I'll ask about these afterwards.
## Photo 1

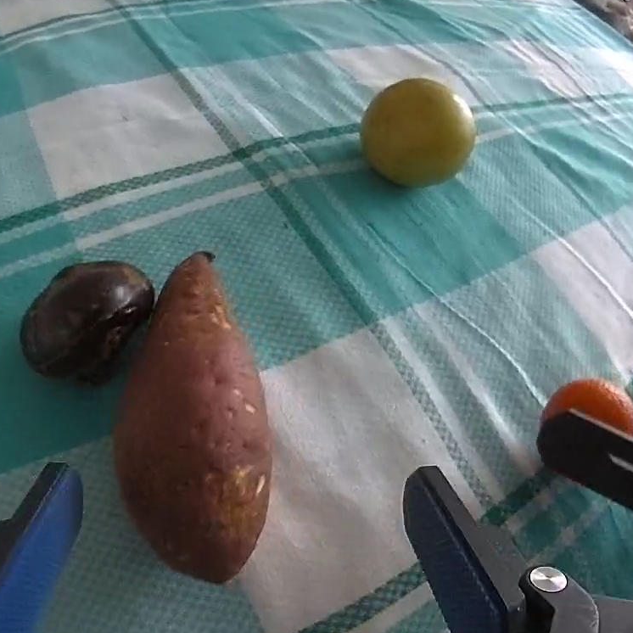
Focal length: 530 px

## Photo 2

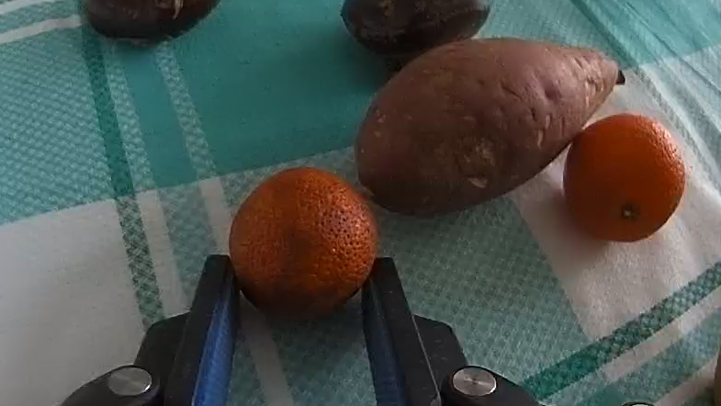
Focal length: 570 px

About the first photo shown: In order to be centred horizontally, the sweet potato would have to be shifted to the right.
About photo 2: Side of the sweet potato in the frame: right.
